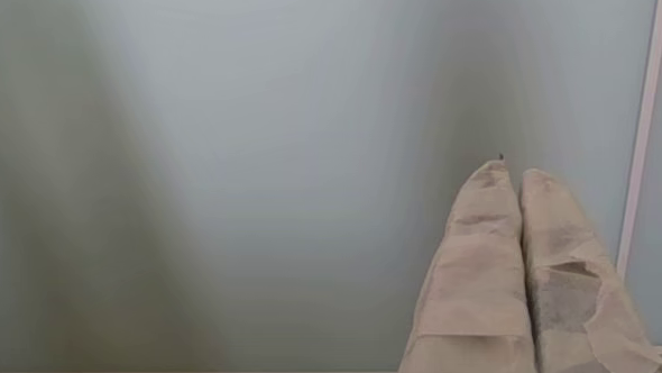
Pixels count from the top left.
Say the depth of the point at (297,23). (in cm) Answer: About 67.9 centimeters from the camera.
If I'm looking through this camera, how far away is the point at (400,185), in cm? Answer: About 76.0 centimeters from the camera.
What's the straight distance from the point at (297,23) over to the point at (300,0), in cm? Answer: Best guess: 2.1 centimeters.
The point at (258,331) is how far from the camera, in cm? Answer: The point at (258,331) sits about 90.5 centimeters away.
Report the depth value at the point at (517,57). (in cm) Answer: Close to 66.5 centimeters.
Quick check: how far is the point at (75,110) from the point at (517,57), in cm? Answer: roughly 43.2 centimeters
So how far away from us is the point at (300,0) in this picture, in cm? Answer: I'd estimate 66.7 centimeters.
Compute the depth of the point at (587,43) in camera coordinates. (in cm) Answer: Estimated at 64.9 centimeters.
